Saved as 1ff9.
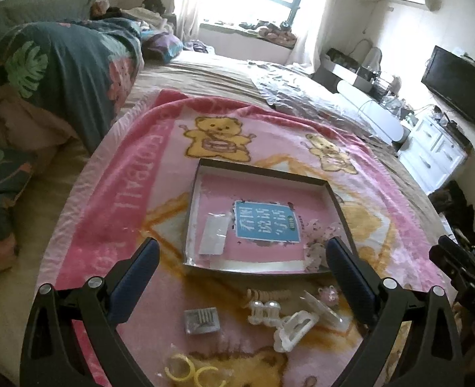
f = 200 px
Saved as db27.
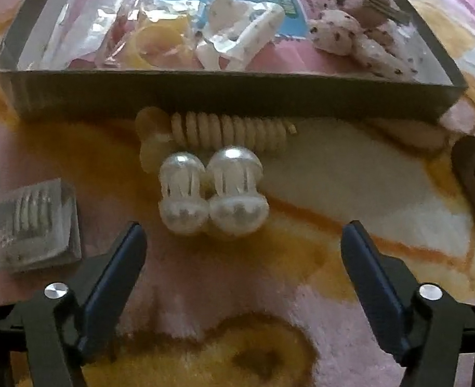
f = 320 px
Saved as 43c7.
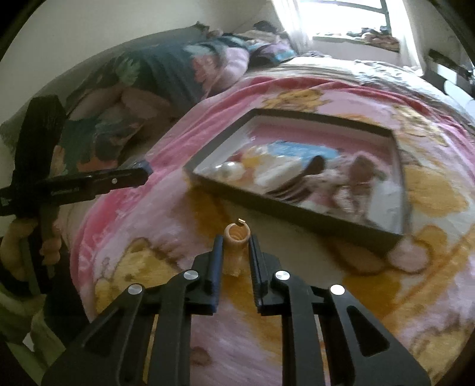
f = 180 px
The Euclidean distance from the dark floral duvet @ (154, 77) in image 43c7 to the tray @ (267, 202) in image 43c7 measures nineteen inches.
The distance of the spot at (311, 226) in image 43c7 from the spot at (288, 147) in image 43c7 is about six inches.
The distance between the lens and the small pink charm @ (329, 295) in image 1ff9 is ten inches.
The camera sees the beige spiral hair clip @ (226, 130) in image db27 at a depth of six inches.
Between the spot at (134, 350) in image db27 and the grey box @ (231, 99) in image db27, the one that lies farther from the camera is the grey box @ (231, 99) in image db27.
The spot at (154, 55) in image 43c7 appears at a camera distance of fifteen inches.
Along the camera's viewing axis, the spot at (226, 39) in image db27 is six inches out.
